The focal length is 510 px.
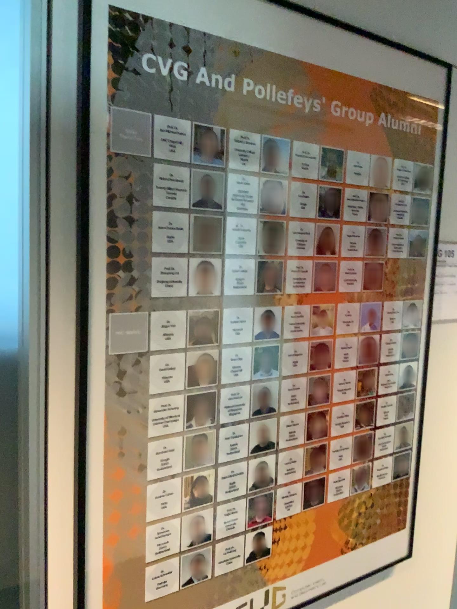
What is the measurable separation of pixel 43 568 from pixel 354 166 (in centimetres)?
100

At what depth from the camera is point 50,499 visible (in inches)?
34.0

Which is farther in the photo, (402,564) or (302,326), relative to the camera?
(402,564)

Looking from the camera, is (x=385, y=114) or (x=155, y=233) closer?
(x=155, y=233)

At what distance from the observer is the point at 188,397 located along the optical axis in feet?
3.15

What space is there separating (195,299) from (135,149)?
0.93 feet

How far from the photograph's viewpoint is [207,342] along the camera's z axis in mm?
970

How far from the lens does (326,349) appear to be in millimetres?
1141

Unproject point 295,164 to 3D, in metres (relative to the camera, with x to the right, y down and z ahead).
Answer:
(0.14, -0.27, 1.04)

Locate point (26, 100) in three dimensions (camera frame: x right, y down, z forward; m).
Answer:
(-0.32, -0.32, 0.82)

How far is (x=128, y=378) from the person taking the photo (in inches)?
35.0

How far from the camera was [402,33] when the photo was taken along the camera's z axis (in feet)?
3.95

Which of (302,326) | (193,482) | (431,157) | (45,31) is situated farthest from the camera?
(431,157)

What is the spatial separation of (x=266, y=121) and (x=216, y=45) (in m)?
0.16

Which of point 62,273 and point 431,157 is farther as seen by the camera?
point 431,157

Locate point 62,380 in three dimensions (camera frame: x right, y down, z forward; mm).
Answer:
(-277, 138, 852)

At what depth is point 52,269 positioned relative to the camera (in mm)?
822

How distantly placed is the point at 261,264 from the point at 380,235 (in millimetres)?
352

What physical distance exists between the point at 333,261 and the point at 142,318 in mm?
460

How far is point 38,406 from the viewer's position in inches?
33.0

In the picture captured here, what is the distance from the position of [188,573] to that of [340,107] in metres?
1.01

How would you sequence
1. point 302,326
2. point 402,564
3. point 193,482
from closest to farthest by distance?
1. point 193,482
2. point 302,326
3. point 402,564

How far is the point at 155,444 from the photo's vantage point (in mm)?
932
